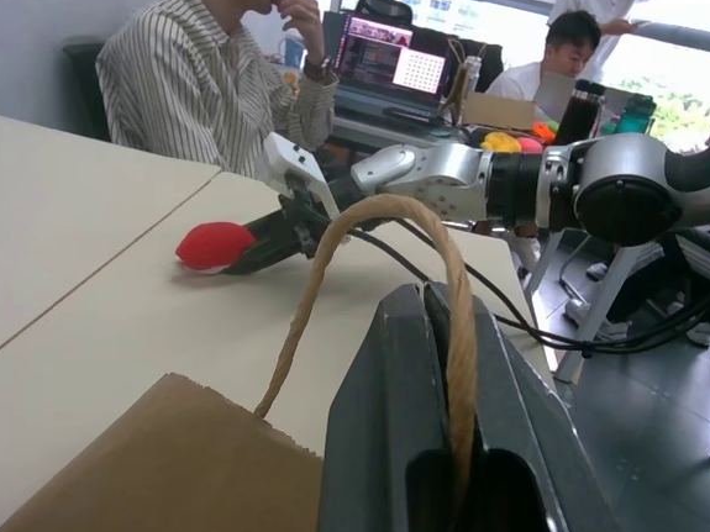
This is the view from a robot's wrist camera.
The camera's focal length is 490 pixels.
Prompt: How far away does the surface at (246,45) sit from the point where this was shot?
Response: I'd estimate 99.2 cm.

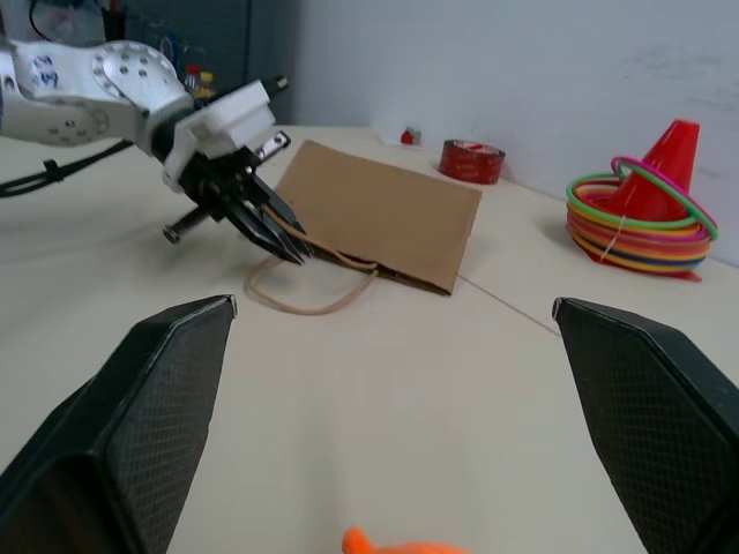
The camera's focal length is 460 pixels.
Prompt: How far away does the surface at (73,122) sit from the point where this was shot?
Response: I'd estimate 30.7 cm.

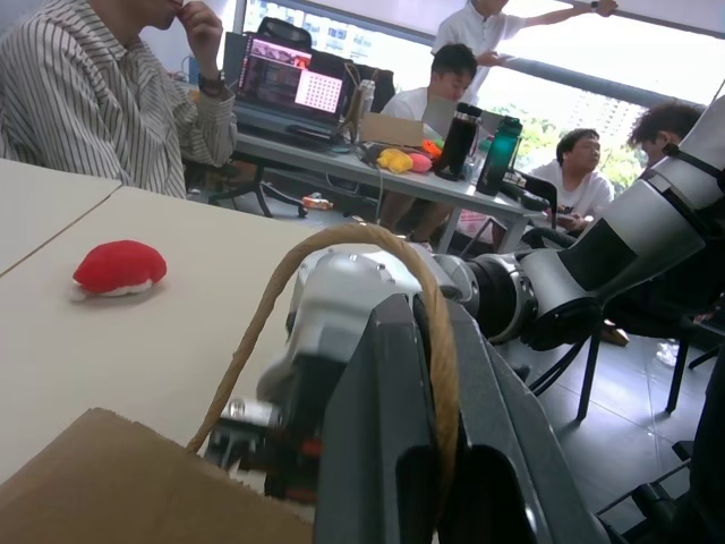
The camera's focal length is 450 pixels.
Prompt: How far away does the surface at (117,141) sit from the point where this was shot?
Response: I'd estimate 91.5 cm.

